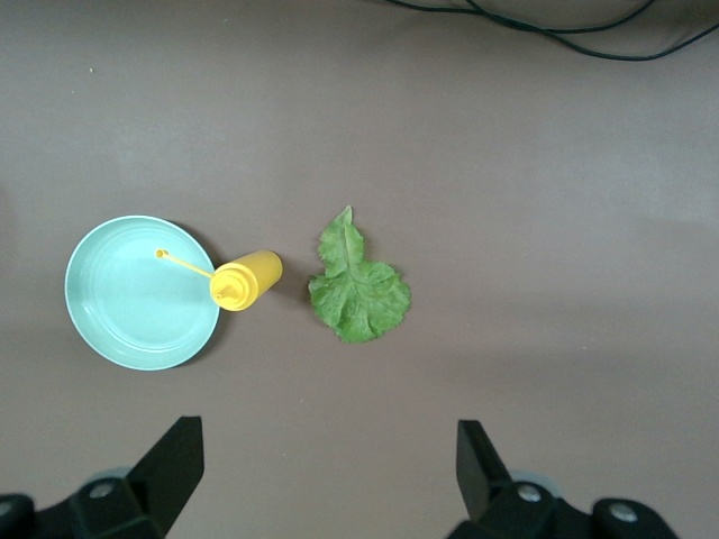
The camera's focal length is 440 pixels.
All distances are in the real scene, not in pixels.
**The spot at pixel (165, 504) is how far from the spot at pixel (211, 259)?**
46.7 cm

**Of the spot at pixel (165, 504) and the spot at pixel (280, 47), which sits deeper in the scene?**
the spot at pixel (280, 47)

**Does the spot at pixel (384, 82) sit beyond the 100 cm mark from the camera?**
no

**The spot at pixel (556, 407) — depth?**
57.6 cm

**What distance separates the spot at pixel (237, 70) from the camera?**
52.9 cm

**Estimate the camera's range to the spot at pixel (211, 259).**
56.0 cm

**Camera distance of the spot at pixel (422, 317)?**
56.5 cm

